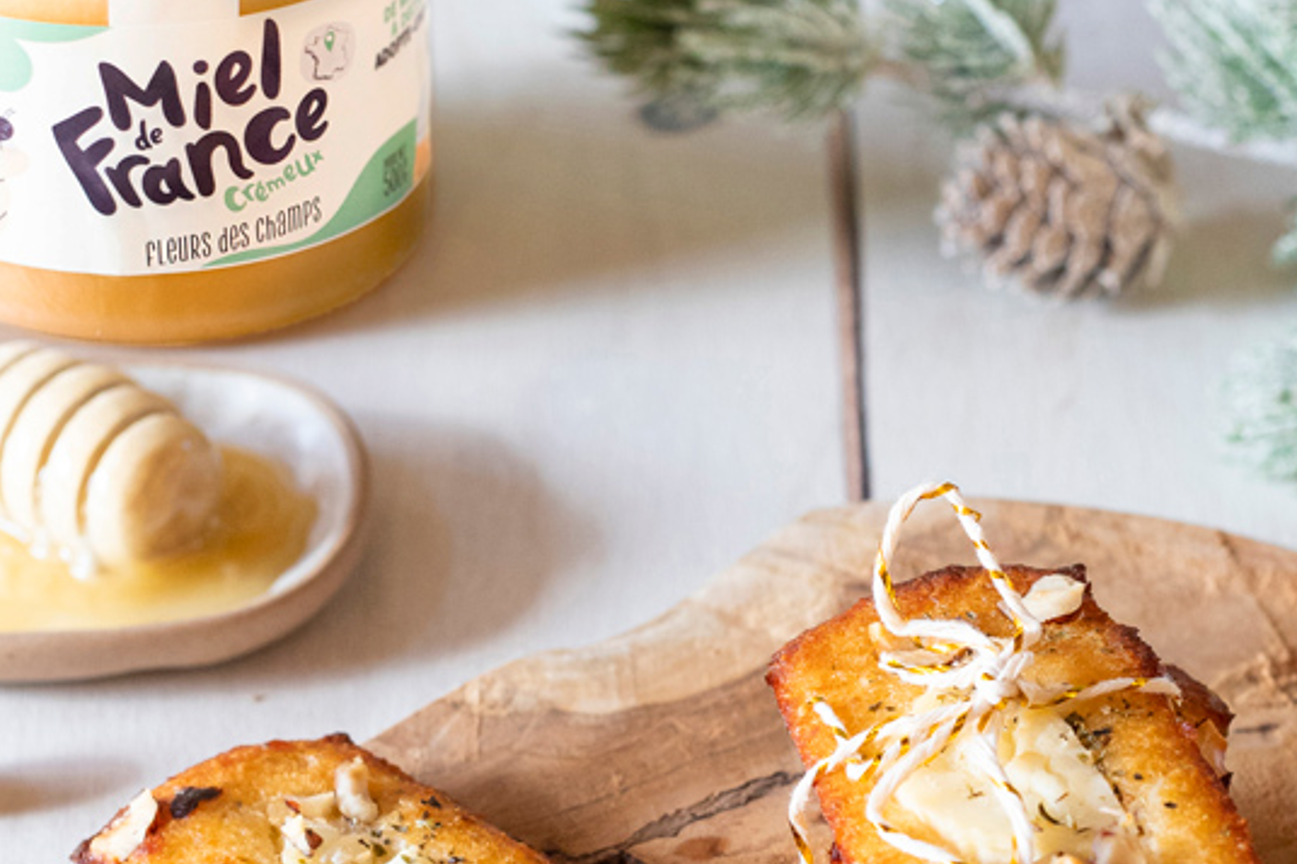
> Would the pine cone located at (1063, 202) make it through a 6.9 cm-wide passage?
Yes
